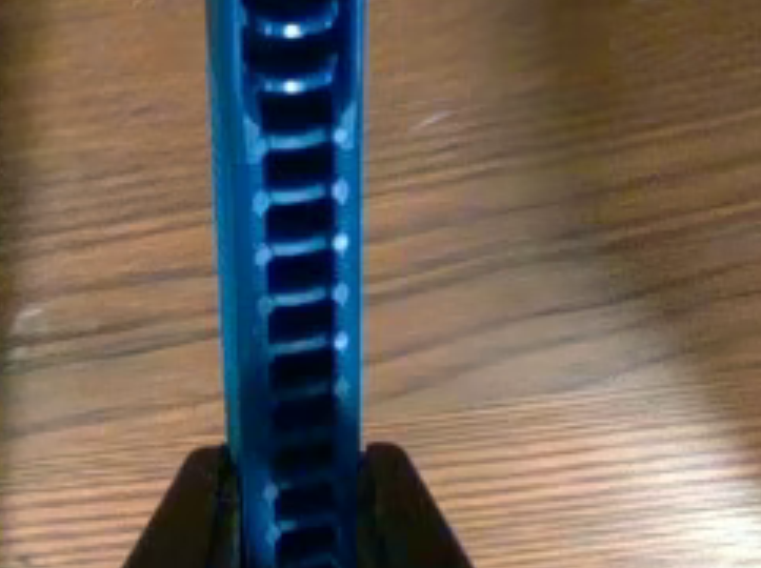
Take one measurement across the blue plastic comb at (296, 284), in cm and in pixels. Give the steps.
True span ≈ 1.1 cm
Opposite edges: (222, 284), (358, 284)
Span in pixels = 358 - 222 = 136 px
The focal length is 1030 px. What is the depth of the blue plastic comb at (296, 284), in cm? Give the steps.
Distance = focal length · true span / span in pixels = 1030 · 1.1 / 136 = 8.3 cm
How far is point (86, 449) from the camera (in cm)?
15.5
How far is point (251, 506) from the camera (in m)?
0.087
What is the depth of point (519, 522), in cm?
16.4
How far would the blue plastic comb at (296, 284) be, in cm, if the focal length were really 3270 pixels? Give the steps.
Distance = focal length · true span / span in pixels = 3270 · 1.1 / 136 = 26.4 cm
